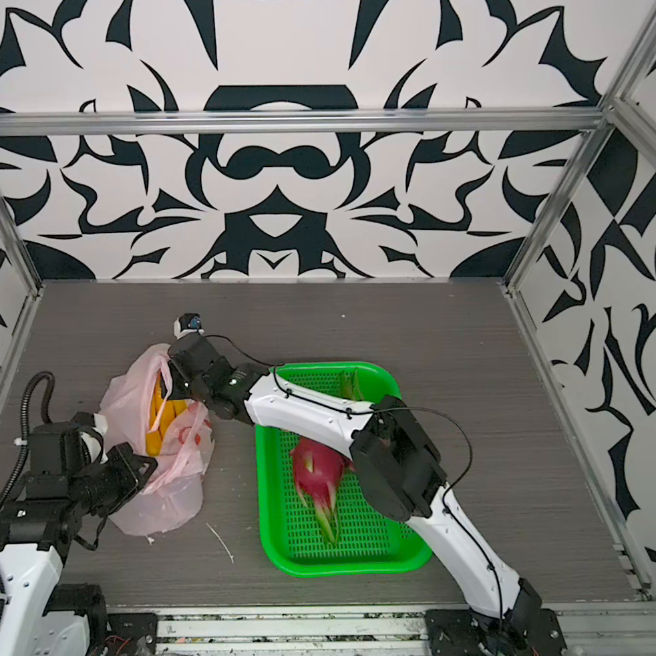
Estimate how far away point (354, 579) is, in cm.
80.2
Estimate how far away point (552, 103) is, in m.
0.953
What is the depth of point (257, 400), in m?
0.691
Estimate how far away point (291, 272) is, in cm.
126.7
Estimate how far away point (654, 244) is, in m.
0.851
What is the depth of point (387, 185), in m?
1.104
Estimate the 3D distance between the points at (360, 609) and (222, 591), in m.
0.217
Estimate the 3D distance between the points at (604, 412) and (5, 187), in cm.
129.2
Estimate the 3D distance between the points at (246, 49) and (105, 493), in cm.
75.9
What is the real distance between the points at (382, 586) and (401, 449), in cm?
32.0
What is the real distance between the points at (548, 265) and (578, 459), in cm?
44.4
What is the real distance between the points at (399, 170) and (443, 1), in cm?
31.8
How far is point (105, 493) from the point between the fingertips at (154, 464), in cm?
13.2
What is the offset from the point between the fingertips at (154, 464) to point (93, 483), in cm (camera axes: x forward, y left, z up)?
-13.6, 5.5, 1.0
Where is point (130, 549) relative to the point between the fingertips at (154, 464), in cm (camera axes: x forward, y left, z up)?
4.5, 4.9, -15.5
